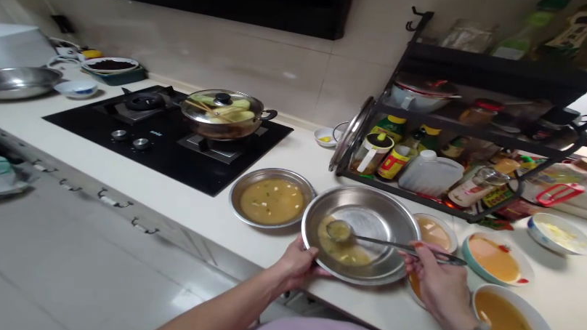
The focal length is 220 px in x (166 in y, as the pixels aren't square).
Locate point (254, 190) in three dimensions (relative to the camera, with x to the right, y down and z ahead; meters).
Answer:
(-0.102, 0.086, 0.639)

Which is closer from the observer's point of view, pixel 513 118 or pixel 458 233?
pixel 513 118

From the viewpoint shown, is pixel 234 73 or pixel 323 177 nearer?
pixel 323 177

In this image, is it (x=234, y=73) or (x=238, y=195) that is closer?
(x=238, y=195)

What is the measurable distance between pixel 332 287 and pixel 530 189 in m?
0.591

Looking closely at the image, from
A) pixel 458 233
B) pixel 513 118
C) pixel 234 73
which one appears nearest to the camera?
pixel 513 118

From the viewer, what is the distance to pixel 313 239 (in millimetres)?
561

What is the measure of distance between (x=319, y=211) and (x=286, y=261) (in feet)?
0.581

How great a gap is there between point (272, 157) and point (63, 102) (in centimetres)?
94.7

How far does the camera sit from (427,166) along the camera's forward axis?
2.002 feet

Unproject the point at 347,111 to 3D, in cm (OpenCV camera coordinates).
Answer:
(23.5, -30.8, 92.2)

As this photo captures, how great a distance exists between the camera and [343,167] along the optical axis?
2.360 ft

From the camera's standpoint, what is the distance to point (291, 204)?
62.3cm

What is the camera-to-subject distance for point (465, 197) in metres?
0.610

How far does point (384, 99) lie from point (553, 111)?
0.329 meters

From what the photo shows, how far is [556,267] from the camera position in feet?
1.975

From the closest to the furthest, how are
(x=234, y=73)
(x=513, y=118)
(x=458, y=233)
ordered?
(x=513, y=118)
(x=458, y=233)
(x=234, y=73)

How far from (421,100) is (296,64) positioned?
0.814 metres

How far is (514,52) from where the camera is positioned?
0.381 metres

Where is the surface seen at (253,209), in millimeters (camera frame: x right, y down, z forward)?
(-97, 141, 600)

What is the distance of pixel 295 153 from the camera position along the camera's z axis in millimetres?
809

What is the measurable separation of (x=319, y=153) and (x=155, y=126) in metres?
0.636

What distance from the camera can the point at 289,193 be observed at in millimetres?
649
